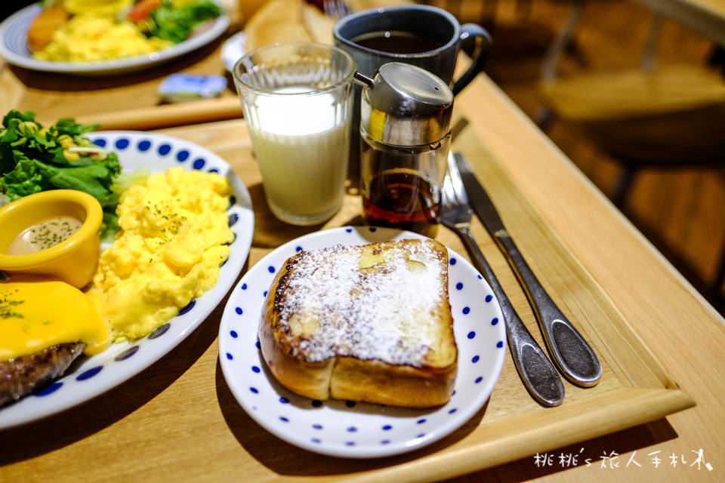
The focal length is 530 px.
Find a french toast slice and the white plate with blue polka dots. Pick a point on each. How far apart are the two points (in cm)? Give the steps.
French toast slice: at (363, 324), depth ≈ 28.4 cm
White plate with blue polka dots: at (348, 414), depth ≈ 28.0 cm
Difference in the image plane ≈ 4.7 cm
Depth difference = 28.4 - 28.0 = 0.4 cm
Straight-line distance = sqrt(difference in the image plane^2 + depth difference^2) = sqrt(4.7^2 + 0.4^2) = 4.7 cm
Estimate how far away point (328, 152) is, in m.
0.385
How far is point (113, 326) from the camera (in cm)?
31.3
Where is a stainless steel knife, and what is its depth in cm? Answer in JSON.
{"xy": [539, 299], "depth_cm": 33.9}
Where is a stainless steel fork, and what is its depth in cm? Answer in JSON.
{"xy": [514, 325], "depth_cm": 32.3}
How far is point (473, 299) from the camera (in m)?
0.325
